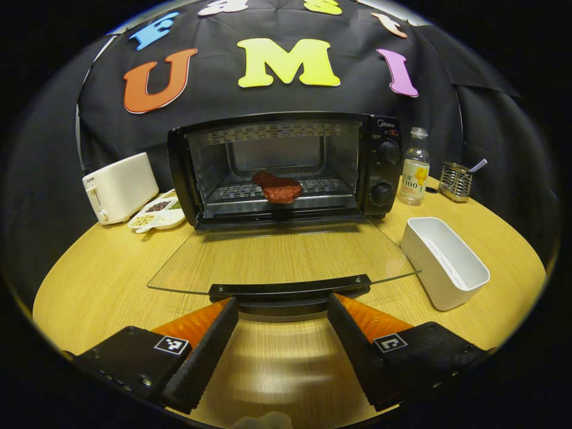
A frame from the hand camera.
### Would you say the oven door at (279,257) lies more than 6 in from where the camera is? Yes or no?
Yes

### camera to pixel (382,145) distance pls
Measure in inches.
8.5 in

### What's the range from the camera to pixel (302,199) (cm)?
29.5 cm

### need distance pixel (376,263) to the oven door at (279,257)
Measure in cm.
12.5 cm

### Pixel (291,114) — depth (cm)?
20.6 cm

